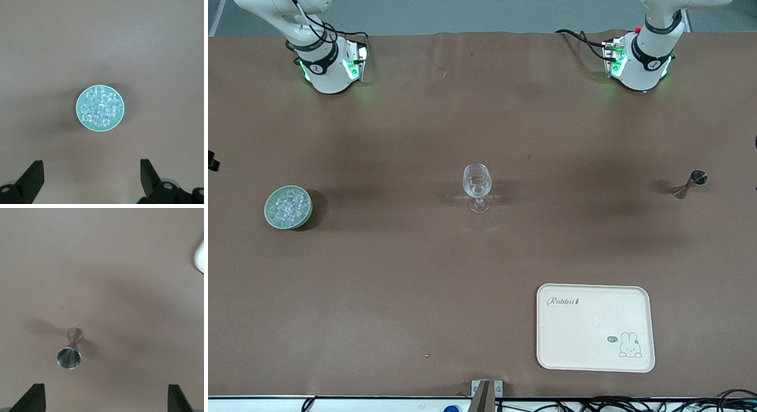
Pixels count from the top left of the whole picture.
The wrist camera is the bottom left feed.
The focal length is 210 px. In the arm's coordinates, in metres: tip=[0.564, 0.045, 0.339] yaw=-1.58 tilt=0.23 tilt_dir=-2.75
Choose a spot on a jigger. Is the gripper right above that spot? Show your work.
Jigger: pixel (70, 356)
Going straight down, the gripper lands at: (101, 301)
Error right in the picture ≈ -0.068 m
Error up in the picture ≈ -0.089 m
Picture right, in the arm's axes = (cos(yaw), sin(yaw)) = (cos(-1.58), sin(-1.58)) = (-0.009, -1.000)
Picture up, in the arm's axes = (-sin(yaw), cos(yaw)) = (1.000, -0.009)
Move = error right × picture right + error up × picture up = -0.068 × (-0.009, -1.000) + (-0.089) × (1.000, -0.009) = (-0.088, 0.069) m
Goal = tip + move = (0.564, 0.045) + (-0.088, 0.069) = (0.476, 0.114) m
Length of the move = √((-0.088)² + 0.069²) = 0.112 m
Lined up (within 0.02 m)? 0.112 ≥ 0.02, so no
